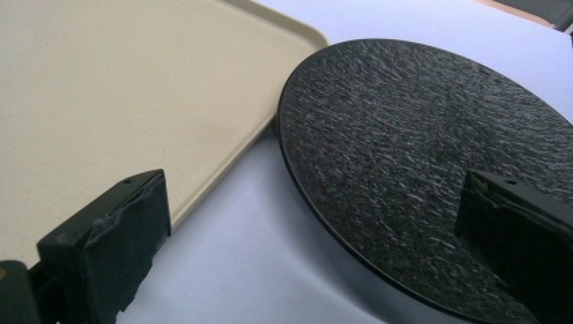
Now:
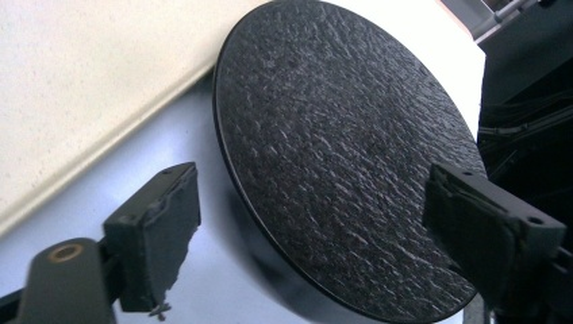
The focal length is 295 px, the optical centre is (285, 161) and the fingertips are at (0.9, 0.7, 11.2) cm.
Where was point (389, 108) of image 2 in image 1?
[454, 115]
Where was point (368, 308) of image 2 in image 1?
[464, 310]
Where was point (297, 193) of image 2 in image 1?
[368, 206]
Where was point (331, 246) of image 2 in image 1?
[412, 251]
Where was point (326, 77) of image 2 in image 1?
[379, 101]
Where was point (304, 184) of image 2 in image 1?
[374, 197]
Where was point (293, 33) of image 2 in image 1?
[340, 71]
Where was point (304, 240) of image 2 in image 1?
[381, 246]
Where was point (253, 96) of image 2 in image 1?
[313, 130]
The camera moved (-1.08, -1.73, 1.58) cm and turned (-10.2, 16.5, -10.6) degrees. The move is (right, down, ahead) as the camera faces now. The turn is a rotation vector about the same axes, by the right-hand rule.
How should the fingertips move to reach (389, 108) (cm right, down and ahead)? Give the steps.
Match in image 1: (454, 115)
Lens distortion: small
With the camera's turn undone = (454, 115) rotated by (10.2, -16.5, 10.6) degrees = (368, 90)
Shift in x = 368 - 389 = -21 px
Pixels from centre = 368 - 285 = 83 px
Depth = (focal length · move right - pixels from centre · move ahead) / shift = (295 · (-1.08) - 83 · 1.58) / (-21) = (-318.6 - 131.14) / (-21) = -449.74 / (-21) = 21.4 cm
Right of the camera = (x - centre x) · depth / focal length = (389 - 285) · 21.4 / 295 = 7.5 cm
Down from the camera = (y - centre y) · depth / focal length = (108 - 161) · 21.4 / 295 = -3.8 cm
Offset = (right, down, depth) - fingertips = (7.5, -3.8, 21.4) - (0.9, 0.7, 11.2) = (6.6, -4.5, 10.2) cm
Between the fingers? no
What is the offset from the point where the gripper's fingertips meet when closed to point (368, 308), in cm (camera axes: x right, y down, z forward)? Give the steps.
Match in image 1: (464, 310)
Lens distortion: small
With the camera's turn undone = (464, 310) rotated by (10.2, -16.5, 10.6) degrees = (335, 255)
Shift in y = 255 - 308 = -53 px
Pixels from centre = 255 - 161 = 94 px
Depth = (focal length · move down - pixels from centre · move ahead) / shift = (295 · (-1.73) - 94 · 1.58) / (-53) = (-510.35 - 148.52) / (-53) = -658.87 / (-53) = 12.4 cm
Right of the camera = (x - centre x) · depth / focal length = (368 - 285) · 12.4 / 295 = 3.5 cm
Down from the camera = (y - centre y) · depth / focal length = (308 - 161) · 12.4 / 295 = 6.2 cm
Offset = (right, down, depth) - fingertips = (3.5, 6.2, 12.4) - (0.9, 0.7, 11.2) = (2.6, 5.5, 1.2) cm
Between the fingers? no
